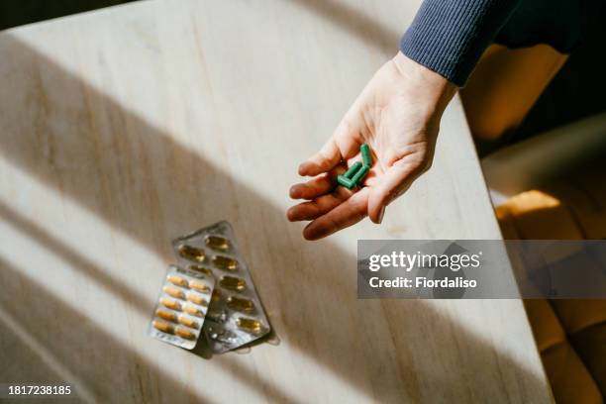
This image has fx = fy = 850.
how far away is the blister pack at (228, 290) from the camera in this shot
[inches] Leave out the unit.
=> 34.0
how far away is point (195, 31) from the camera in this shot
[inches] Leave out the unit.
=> 35.9
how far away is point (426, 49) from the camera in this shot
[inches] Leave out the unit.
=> 33.3
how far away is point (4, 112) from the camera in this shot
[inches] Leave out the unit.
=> 35.7
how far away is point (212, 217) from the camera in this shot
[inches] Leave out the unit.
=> 34.3
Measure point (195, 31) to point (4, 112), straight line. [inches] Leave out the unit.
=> 8.8
